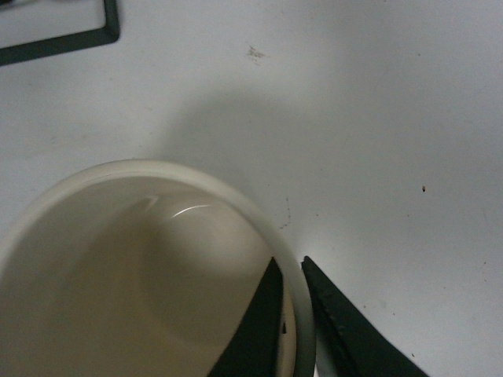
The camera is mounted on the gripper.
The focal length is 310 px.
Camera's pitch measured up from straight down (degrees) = 7 degrees
